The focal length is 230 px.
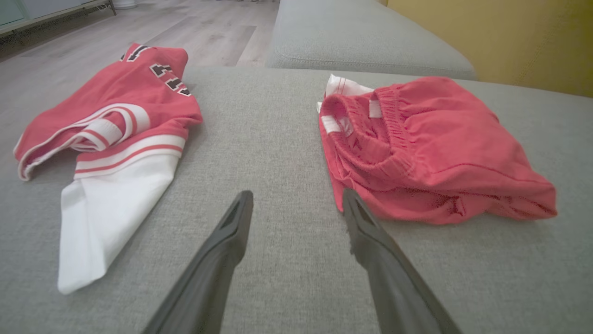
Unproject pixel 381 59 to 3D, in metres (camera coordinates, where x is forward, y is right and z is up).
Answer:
(0.538, 0.204, 0.283)

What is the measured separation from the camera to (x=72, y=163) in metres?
0.199

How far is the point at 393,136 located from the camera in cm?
17.7

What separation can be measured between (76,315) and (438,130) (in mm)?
269

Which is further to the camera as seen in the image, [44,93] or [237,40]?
[237,40]

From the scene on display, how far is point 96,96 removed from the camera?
0.217m

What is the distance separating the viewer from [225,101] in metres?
0.275

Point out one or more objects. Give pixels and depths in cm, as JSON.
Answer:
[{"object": "garment", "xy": [372, 179], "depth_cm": 16.6}]

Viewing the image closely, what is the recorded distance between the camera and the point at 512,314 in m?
0.130

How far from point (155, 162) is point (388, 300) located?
0.184m

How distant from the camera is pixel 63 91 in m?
1.047

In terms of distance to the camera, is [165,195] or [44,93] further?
[44,93]

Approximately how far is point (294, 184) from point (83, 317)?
155 mm

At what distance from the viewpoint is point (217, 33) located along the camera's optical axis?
1.812 meters

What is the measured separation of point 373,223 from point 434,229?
4.27 inches

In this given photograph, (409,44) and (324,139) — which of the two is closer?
(324,139)

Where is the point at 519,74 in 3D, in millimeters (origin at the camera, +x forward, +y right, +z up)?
(517, 539, 247)

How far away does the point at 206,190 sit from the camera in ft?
0.585
